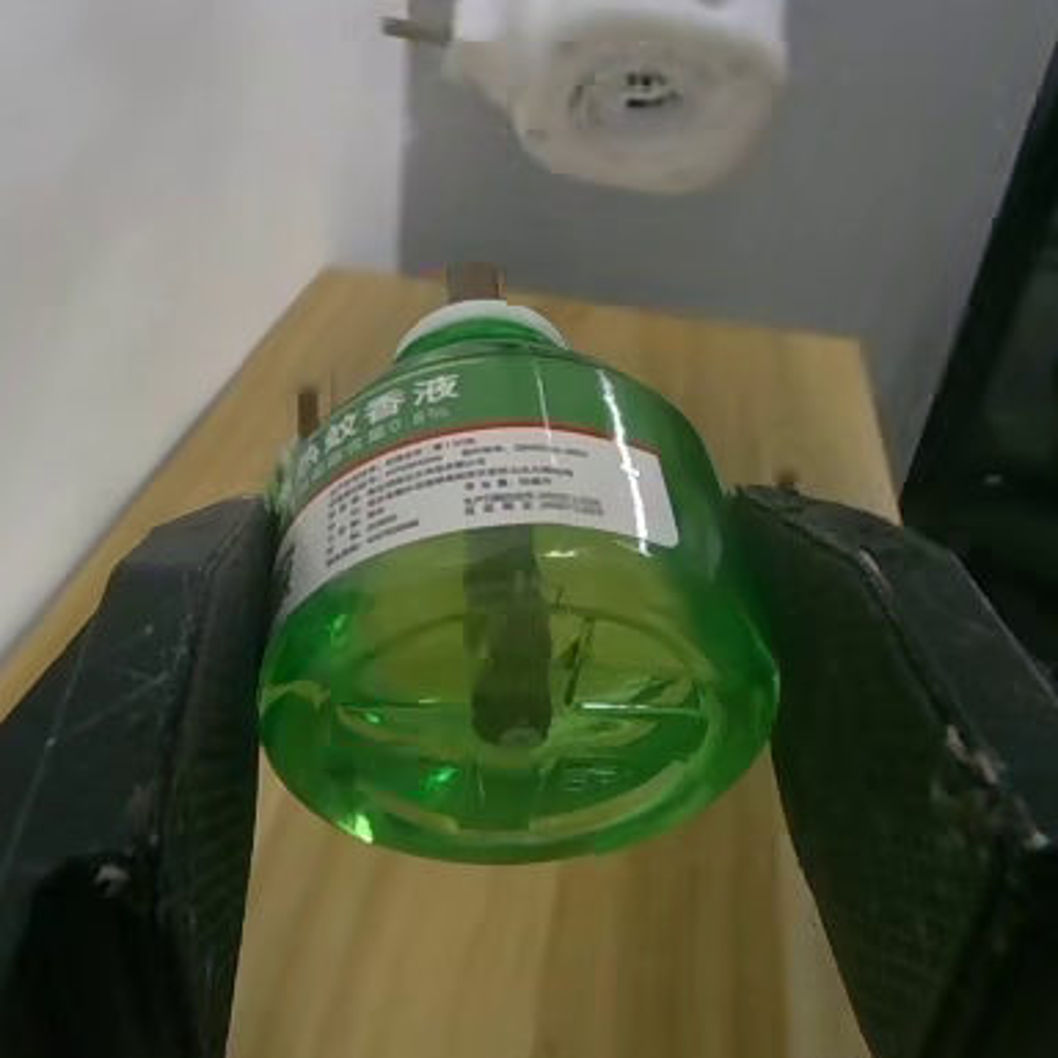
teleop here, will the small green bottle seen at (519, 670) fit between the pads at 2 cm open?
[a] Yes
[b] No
b
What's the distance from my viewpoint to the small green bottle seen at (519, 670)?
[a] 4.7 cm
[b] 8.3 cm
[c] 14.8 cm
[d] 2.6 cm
b
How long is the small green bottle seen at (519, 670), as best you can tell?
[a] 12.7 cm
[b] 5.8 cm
b
